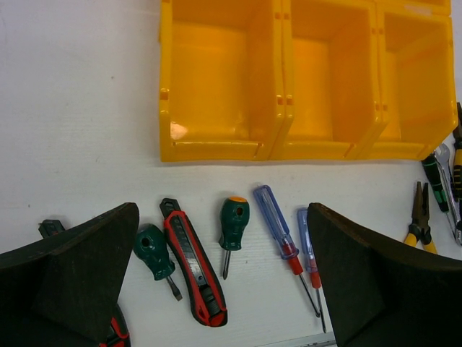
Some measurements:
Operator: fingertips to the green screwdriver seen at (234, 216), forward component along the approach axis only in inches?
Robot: 3 inches
